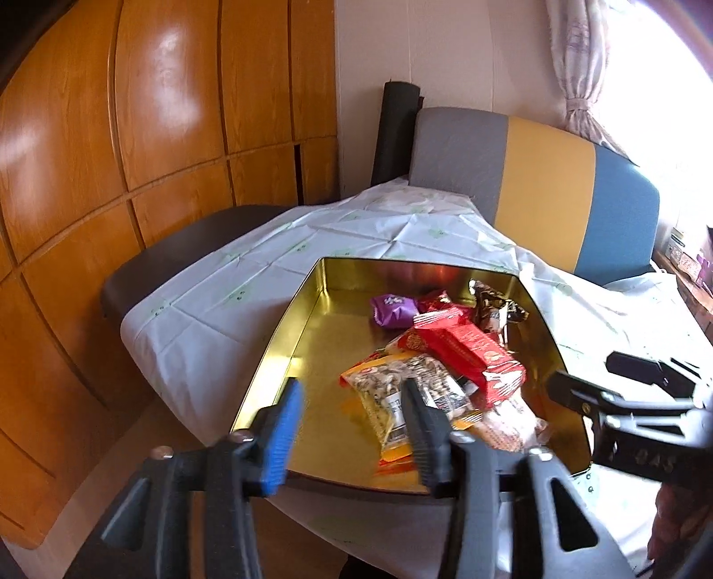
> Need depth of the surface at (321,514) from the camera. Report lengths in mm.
171 millimetres
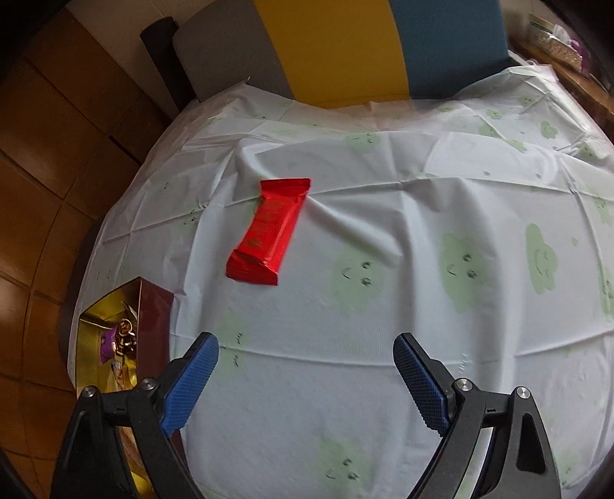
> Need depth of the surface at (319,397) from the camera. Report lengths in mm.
165 millimetres
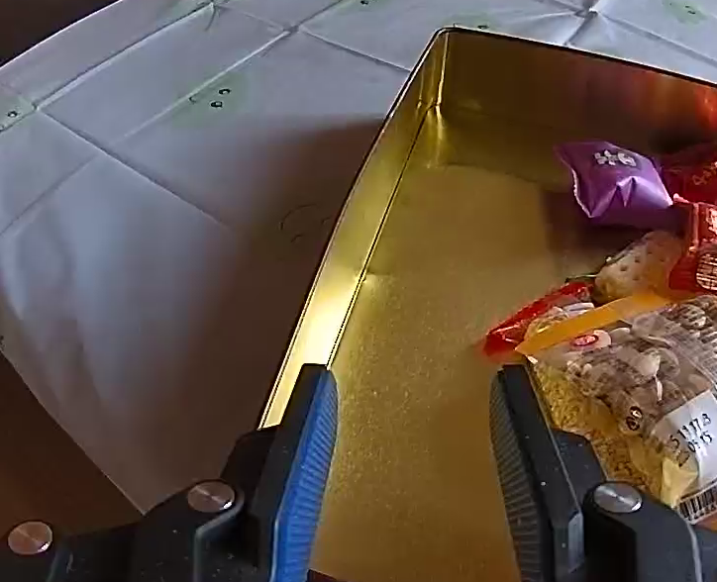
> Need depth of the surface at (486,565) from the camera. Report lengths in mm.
185 millimetres
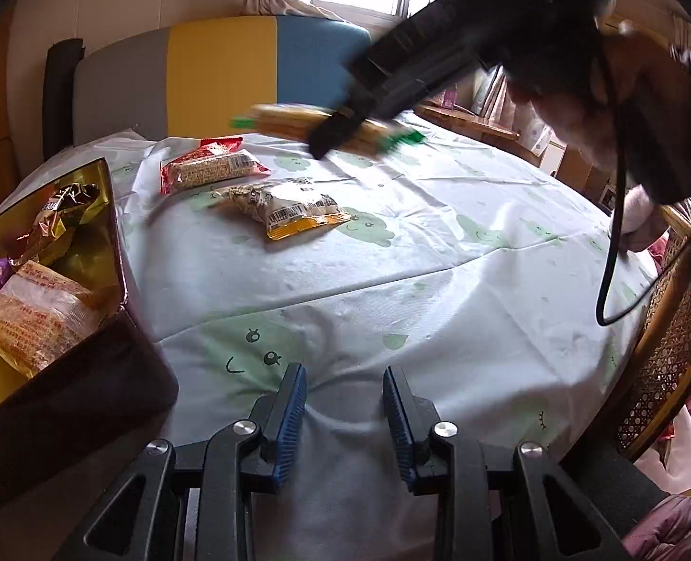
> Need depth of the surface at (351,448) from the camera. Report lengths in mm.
102 millimetres
